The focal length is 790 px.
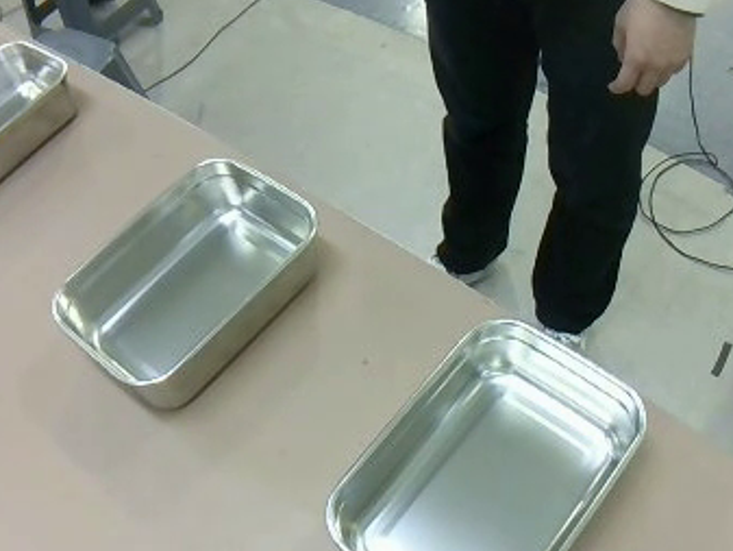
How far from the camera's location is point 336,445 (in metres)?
0.514

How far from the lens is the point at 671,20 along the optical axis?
0.744 m

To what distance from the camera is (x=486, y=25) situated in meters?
1.053

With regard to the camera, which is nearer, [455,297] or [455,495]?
[455,495]

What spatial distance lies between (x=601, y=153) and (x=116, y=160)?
2.284 feet

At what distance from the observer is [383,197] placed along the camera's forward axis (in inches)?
73.26

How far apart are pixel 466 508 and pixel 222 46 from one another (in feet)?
6.742

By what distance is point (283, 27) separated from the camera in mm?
2319

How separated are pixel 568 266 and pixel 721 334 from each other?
450mm

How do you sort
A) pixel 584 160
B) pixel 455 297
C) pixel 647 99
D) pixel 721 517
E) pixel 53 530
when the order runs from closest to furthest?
pixel 721 517 < pixel 53 530 < pixel 455 297 < pixel 647 99 < pixel 584 160

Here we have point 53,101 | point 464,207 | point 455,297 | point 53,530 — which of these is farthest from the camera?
point 464,207

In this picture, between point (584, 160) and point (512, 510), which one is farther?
point (584, 160)

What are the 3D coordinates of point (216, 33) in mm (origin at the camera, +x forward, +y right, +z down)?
(2336, -458, -754)

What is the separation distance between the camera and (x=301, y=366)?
21.77 inches

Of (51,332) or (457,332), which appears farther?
(51,332)

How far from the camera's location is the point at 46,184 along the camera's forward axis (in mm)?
695

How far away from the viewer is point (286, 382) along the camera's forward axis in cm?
54.6

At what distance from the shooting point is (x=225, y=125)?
2.078 meters

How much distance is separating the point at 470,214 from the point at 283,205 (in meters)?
0.929

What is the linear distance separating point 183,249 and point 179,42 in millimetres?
1906

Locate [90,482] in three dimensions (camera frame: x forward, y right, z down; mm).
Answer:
(514, -194, 141)

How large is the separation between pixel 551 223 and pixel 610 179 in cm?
18.7

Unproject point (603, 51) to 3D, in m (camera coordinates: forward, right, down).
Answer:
(0.934, 0.294, -0.286)
